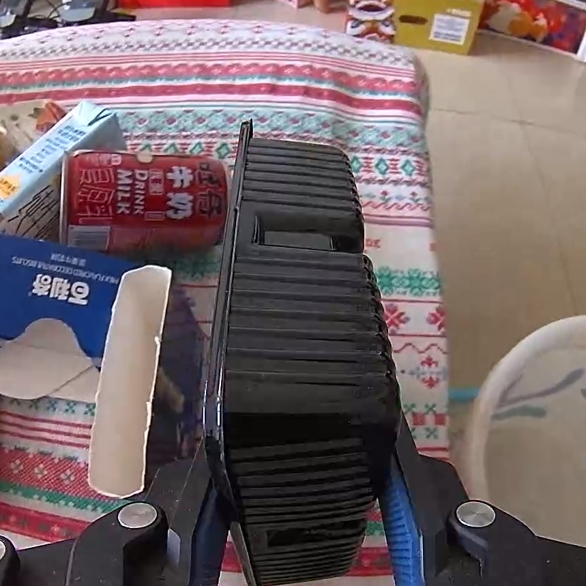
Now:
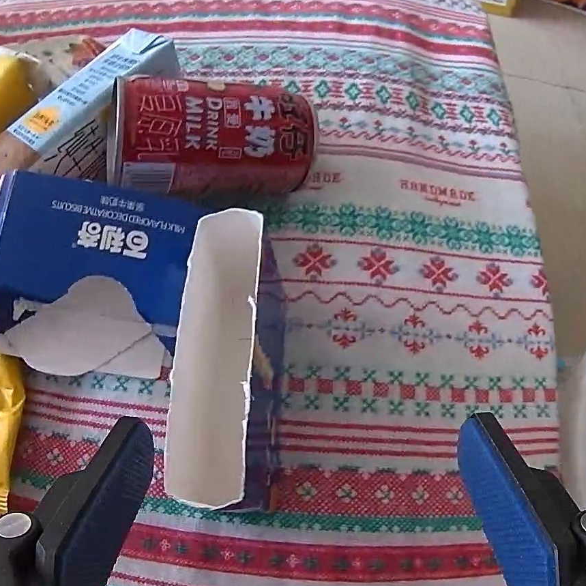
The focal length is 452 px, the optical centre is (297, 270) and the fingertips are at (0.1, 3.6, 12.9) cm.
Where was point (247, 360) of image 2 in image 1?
[150, 387]
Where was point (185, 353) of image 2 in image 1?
[107, 382]
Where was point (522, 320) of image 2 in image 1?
[416, 354]
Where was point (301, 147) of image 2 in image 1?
[216, 208]
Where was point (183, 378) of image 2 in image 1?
[105, 403]
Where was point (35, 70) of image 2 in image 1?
[2, 137]
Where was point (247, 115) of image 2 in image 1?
[168, 184]
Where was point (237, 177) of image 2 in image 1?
[162, 235]
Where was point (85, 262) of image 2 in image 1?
[38, 308]
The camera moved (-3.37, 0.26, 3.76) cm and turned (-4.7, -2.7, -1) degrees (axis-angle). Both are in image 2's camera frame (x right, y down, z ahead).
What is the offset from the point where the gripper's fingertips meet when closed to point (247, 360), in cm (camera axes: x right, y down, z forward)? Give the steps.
Match in image 1: (150, 387)
Lens distortion: too large to triangulate
Depth by eye ~ 12.8 cm
Right of the camera = (x - centre x) * depth / focal length = (247 - 297) * 12.8 / 452 = -1.4 cm
Down from the camera = (y - centre y) * depth / focal length = (360 - 270) * 12.8 / 452 = 2.5 cm
From the fingertips = (right, down, depth) - fingertips = (-1.4, 2.5, 12.8) - (0.1, 3.6, 12.9) = (-1.5, -1.1, -0.1) cm
Between the fingers? maybe
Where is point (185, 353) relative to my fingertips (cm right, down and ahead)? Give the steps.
Match in image 1: (107, 382)
Lens distortion: too large to triangulate
Depth by eye ~ 12.7 cm
Right of the camera = (x - centre x) * depth / focal length = (185 - 297) * 12.7 / 452 = -3.1 cm
Down from the camera = (y - centre y) * depth / focal length = (353 - 270) * 12.7 / 452 = 2.3 cm
From the fingertips = (right, down, depth) - fingertips = (-3.1, 2.3, 12.7) - (0.1, 3.6, 12.9) = (-3.2, -1.3, -0.2) cm
Between the fingers? maybe
